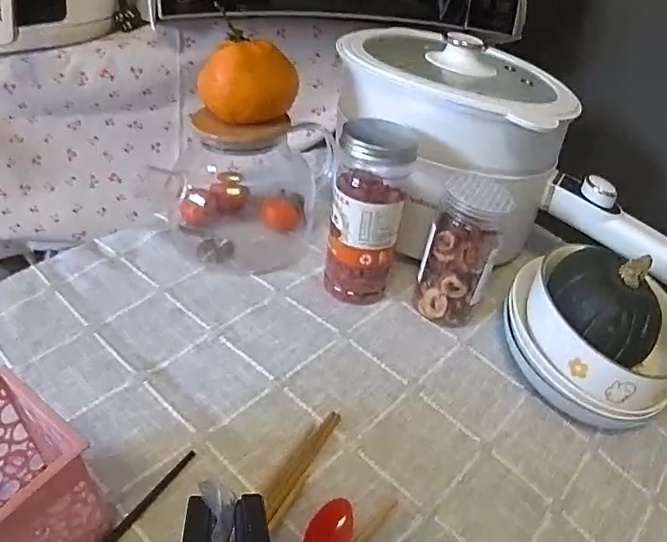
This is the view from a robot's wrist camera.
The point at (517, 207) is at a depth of 18.3 in.
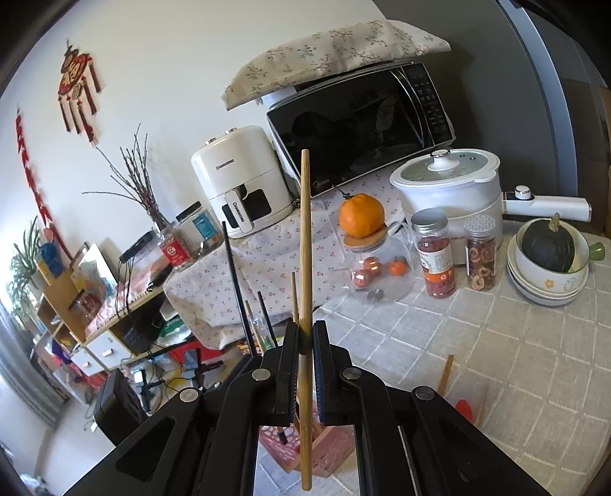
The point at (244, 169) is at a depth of 22.3 in.
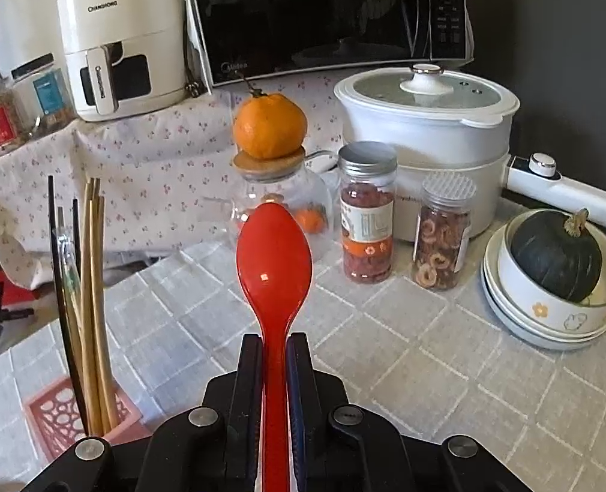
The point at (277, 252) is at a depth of 5.0 in.
